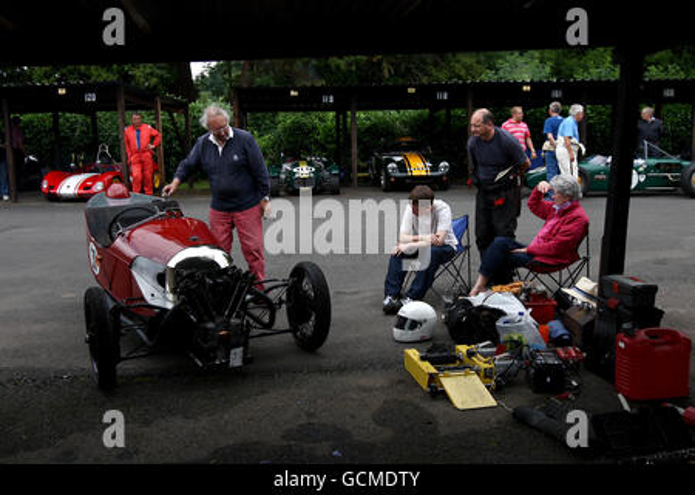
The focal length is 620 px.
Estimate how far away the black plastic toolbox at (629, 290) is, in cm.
400.8
